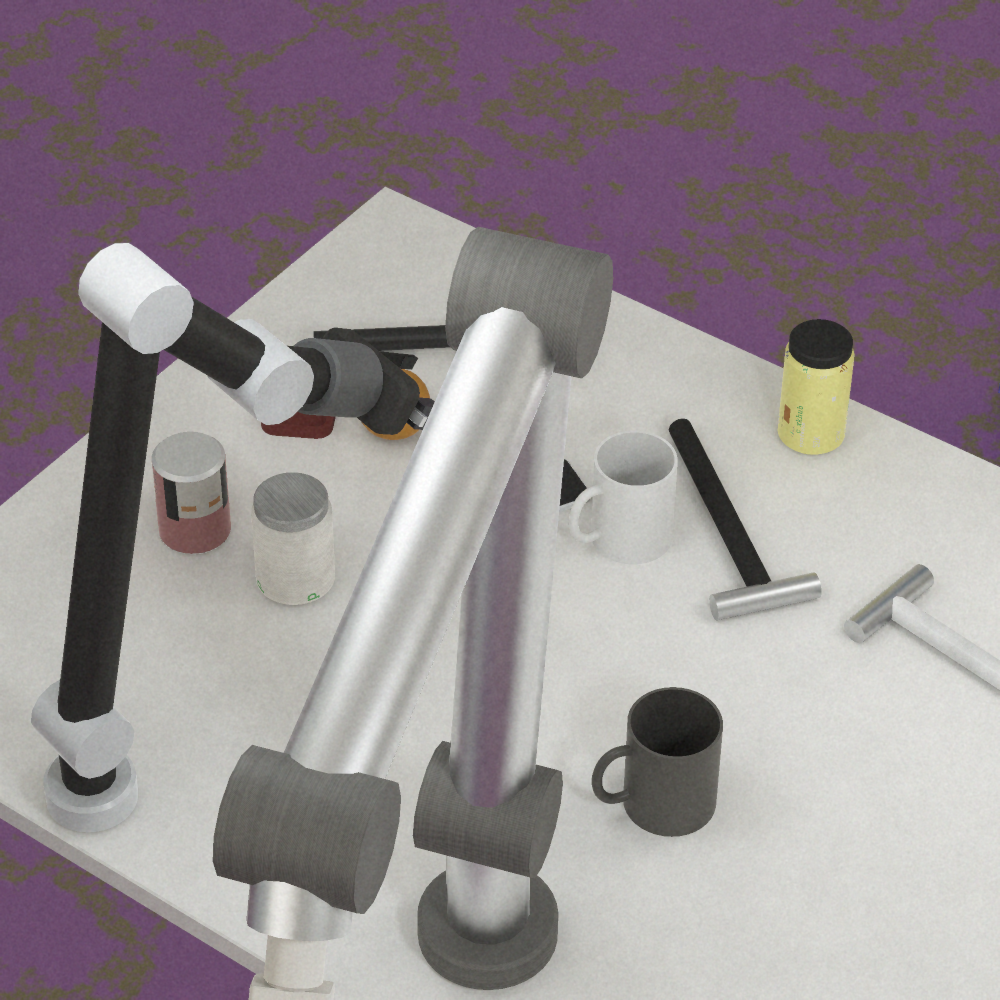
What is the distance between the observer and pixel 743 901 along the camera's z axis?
8.827 feet

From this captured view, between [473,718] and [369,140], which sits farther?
[369,140]

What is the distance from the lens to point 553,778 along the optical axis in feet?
8.24

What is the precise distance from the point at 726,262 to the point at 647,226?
0.511 feet

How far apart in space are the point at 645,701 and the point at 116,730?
48.7 centimetres

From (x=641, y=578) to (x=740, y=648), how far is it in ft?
0.44

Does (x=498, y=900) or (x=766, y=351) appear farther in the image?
(x=766, y=351)

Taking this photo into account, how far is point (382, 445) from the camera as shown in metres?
3.13

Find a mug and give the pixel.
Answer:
(668,762)

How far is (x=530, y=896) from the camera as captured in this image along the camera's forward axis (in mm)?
2649

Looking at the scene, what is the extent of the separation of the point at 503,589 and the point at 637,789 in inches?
16.76

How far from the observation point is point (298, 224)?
15.923 feet

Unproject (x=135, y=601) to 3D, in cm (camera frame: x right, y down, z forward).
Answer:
(-36.7, 10.2, 295.9)

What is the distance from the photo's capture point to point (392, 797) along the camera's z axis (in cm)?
206.1

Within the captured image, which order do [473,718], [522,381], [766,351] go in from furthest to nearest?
[766,351] > [473,718] > [522,381]

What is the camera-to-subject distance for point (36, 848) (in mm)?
3904

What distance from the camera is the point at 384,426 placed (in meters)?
2.65

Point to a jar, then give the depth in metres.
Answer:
(816,387), 3.046 metres

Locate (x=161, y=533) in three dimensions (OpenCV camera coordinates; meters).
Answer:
(-0.346, 0.034, 3.007)
